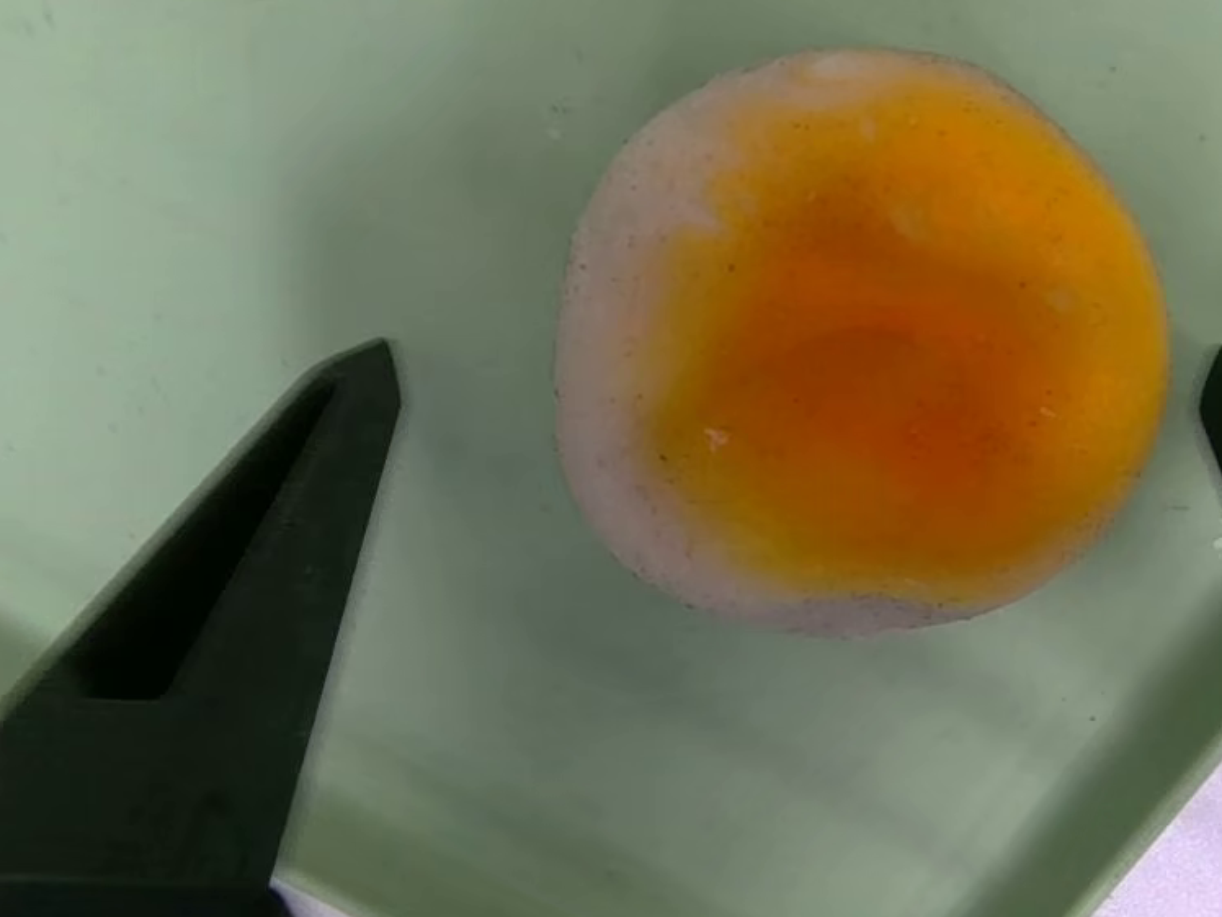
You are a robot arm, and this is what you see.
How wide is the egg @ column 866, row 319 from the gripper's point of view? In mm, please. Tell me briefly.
I'd estimate 63mm.
